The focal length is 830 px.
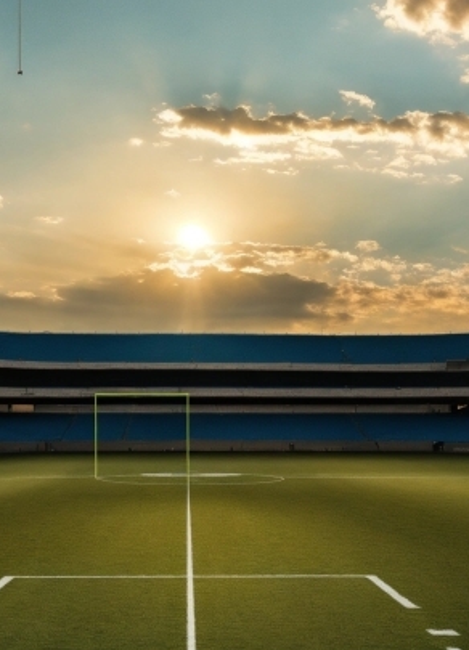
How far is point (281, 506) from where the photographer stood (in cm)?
2327

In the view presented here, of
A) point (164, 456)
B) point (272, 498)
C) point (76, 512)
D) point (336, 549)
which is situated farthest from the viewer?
point (164, 456)

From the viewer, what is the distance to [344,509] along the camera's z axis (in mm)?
22579

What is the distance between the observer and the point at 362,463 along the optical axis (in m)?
46.2

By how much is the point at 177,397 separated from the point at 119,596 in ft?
190

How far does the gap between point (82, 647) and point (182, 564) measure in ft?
17.0

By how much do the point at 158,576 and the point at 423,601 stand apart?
3948mm

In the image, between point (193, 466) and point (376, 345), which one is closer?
point (193, 466)

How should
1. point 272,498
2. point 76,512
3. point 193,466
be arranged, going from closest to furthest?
point 76,512
point 272,498
point 193,466

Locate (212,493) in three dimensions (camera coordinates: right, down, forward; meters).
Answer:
(-0.73, 5.54, 27.29)

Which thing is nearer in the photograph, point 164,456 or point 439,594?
point 439,594

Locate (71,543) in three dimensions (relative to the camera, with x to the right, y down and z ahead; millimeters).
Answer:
(-3153, 4224, 15940)

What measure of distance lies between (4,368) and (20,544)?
172 feet

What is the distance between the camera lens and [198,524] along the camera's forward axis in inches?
758

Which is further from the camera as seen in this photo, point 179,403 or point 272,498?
point 179,403

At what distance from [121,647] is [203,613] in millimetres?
1771

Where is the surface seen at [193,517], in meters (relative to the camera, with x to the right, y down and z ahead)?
(-1.02, 4.75, 20.46)

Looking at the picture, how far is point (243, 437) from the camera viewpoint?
62142mm

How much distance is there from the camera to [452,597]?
11463mm

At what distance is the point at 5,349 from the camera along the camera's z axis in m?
67.5

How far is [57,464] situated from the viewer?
4360cm

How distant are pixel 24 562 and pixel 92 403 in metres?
55.9

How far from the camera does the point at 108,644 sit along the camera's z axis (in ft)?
29.3
